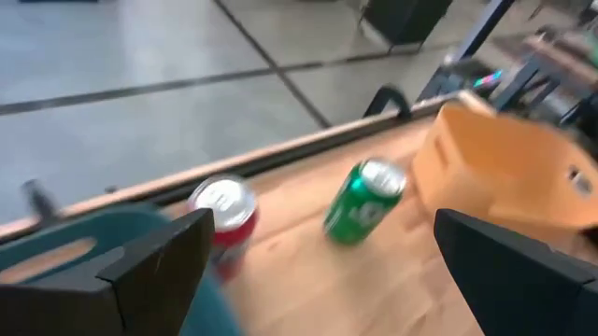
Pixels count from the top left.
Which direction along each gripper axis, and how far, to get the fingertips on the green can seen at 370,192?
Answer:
right by 2.6 inches / down by 3.2 inches / forward by 8.1 inches
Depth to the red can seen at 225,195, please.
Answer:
10.6 inches
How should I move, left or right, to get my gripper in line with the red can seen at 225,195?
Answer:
left
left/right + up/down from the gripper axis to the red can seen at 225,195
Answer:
left by 3.0 inches / down by 2.2 inches
